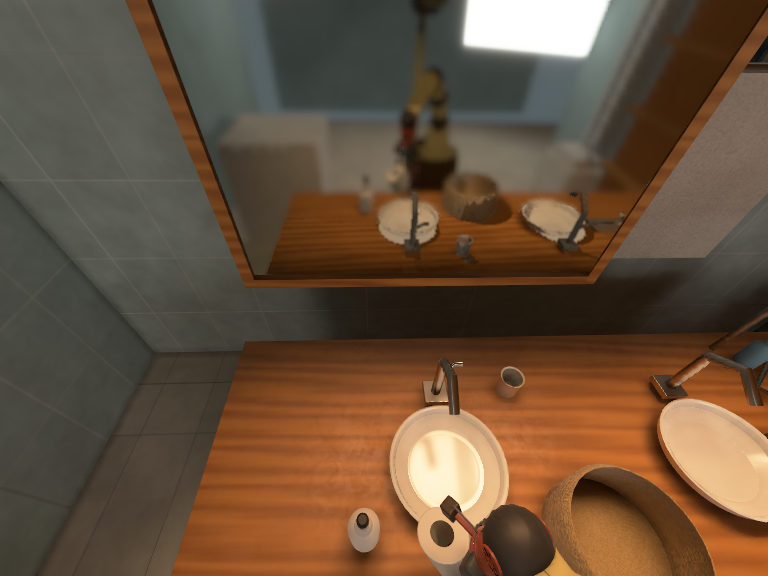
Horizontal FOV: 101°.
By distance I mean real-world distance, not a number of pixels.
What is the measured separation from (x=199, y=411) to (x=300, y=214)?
152.4cm

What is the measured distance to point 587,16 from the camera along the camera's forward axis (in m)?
0.616

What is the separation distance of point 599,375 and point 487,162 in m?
0.787

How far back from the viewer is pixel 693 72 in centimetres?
69.0

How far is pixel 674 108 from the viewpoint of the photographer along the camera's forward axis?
74.1 cm

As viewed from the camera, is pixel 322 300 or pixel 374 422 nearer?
pixel 374 422

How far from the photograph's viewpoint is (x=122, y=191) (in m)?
1.267

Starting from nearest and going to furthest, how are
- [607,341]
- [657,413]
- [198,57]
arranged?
[198,57] < [657,413] < [607,341]

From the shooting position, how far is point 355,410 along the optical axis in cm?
94.8

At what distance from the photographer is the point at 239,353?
208.6 centimetres

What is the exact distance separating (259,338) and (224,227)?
1.223 meters

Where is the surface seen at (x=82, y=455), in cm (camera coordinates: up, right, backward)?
(-81.4, -146.5, -154.7)

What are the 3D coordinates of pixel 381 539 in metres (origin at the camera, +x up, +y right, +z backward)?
(-0.583, -0.006, -0.739)

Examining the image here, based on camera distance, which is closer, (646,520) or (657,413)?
(646,520)

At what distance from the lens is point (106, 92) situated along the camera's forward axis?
1.023 m

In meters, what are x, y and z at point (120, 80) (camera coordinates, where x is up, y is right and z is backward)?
(0.652, -0.828, -1.001)

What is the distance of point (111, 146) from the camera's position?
44.98 inches

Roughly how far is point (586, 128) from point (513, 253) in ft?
1.287

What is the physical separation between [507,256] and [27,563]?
224.0 cm

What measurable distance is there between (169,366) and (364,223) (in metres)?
1.816

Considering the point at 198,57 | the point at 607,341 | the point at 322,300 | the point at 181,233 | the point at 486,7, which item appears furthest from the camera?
the point at 322,300

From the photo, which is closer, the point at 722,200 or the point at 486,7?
the point at 486,7

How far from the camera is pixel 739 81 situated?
2.918 feet
